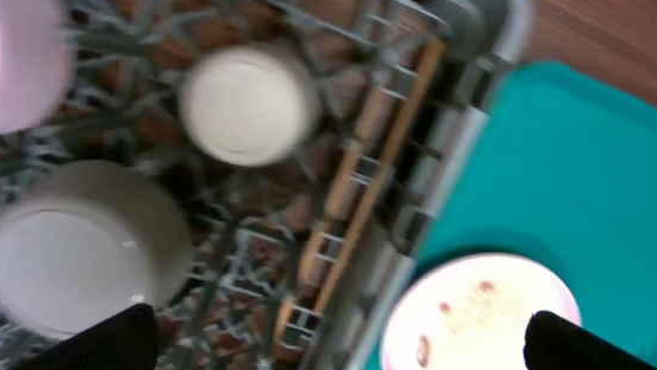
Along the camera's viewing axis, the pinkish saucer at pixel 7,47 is 0.205m out.
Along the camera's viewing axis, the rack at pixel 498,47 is 0.203m out.
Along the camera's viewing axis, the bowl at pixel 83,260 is 0.225m out.
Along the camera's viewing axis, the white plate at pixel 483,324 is 0.353m out.
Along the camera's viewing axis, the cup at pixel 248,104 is 0.186m out.
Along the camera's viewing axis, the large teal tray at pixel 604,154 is 0.322m out.
